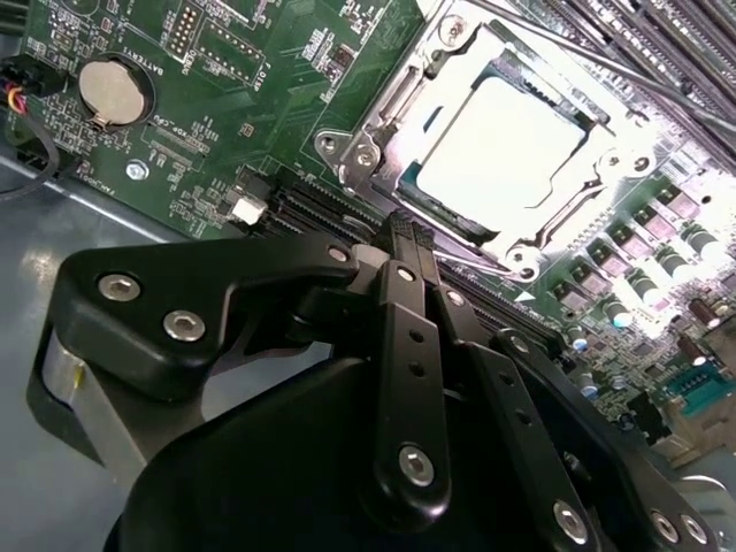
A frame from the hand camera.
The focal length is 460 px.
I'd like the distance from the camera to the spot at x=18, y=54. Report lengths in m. 0.139 m
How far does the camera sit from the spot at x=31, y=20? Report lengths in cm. 13.7 cm
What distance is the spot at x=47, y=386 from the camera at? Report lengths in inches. 3.0 in
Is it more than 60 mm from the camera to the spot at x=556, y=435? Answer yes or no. yes
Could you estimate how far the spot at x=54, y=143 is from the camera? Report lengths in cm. 15.8 cm
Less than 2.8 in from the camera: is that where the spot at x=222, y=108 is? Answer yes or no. no
